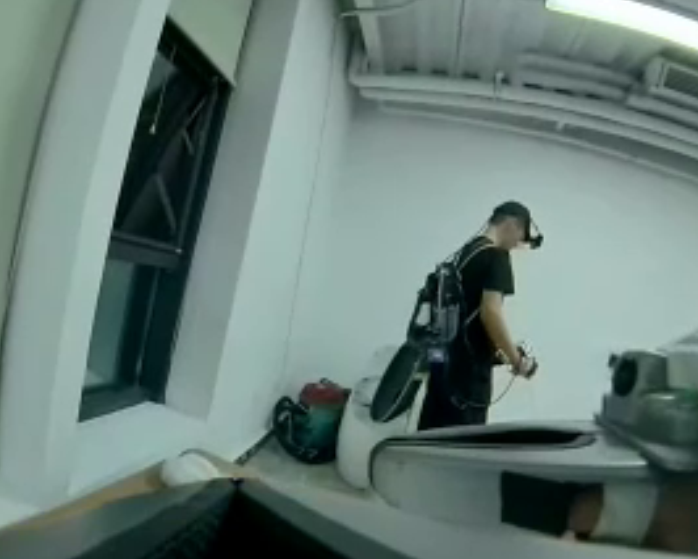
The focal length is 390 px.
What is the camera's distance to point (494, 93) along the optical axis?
8.354ft

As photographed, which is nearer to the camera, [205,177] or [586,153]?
[205,177]

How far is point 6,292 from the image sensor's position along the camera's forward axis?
0.674 meters

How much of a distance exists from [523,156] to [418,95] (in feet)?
3.060

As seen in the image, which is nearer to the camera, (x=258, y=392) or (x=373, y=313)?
(x=258, y=392)

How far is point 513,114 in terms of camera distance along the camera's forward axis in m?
2.700

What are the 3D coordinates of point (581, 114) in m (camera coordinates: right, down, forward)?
(1.623, -1.111, 2.562)

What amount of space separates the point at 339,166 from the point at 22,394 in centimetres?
254.1

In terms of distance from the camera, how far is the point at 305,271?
8.174 ft

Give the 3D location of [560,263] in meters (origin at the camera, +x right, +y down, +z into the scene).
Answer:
(1.573, -0.122, 2.916)

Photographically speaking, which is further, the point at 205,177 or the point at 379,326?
the point at 379,326

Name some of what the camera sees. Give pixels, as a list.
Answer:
- person (473, 321)

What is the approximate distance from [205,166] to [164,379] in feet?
3.096

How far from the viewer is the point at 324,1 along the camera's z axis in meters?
1.908

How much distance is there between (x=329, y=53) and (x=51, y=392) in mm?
2227

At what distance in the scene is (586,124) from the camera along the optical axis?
2601 millimetres

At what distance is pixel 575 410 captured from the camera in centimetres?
282.5

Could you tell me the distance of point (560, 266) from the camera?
2.914 metres
